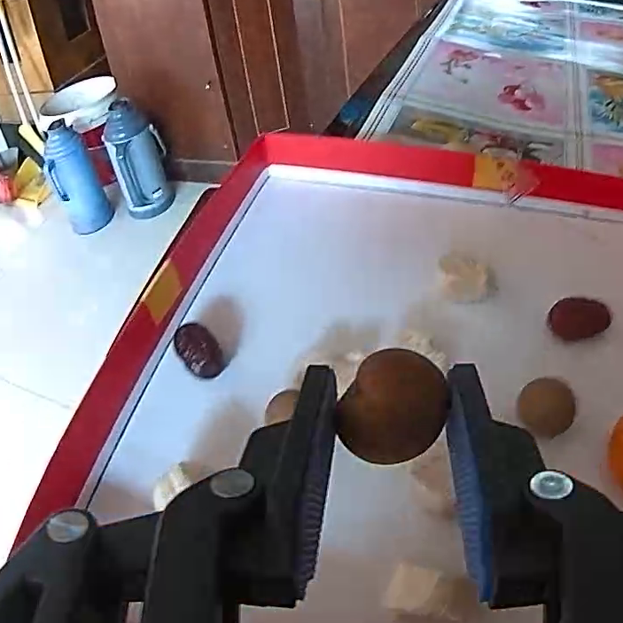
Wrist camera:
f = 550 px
Question: For my lab report, what is the width of the brown fruit near (394,404)? Answer in a sentence.
Answer: The physical width of the brown fruit near (394,404) comes out to 0.022 metres.

Question: What's the range from the camera to the brown fruit near (394,404)? Answer in a sentence.
Answer: The depth at the brown fruit near (394,404) is 0.107 metres.

